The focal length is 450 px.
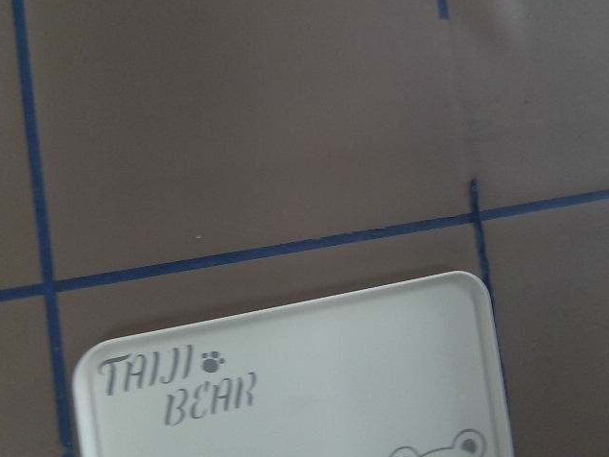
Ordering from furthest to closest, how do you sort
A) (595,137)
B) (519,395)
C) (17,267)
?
(595,137), (519,395), (17,267)

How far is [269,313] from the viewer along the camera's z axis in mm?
408

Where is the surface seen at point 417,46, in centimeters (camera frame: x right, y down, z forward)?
(11.4, -18.3, 45.0)

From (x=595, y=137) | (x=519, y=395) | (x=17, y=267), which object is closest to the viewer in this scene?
(x=17, y=267)

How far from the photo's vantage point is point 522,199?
0.447 metres

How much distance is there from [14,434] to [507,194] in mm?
502

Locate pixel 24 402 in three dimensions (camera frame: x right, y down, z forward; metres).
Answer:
(-0.242, 0.150, 0.382)

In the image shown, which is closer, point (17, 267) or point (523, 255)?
point (17, 267)

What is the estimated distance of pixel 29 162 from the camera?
40.1 centimetres

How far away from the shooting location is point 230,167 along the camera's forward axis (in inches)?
16.54

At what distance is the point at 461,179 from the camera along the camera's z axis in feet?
1.451

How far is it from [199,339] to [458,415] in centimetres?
25.2

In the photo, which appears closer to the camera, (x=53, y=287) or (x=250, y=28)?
(x=53, y=287)

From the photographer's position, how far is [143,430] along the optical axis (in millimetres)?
386

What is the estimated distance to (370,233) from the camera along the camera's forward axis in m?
0.428

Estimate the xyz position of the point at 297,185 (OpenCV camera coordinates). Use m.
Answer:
(-0.006, -0.041, 0.425)

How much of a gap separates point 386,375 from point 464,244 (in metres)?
0.147

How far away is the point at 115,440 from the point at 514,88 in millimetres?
505

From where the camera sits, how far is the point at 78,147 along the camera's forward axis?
40.7cm

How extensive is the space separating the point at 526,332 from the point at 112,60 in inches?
18.60

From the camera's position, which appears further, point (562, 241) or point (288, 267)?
point (562, 241)

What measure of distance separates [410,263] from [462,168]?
0.358 feet

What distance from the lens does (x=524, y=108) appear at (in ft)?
1.497
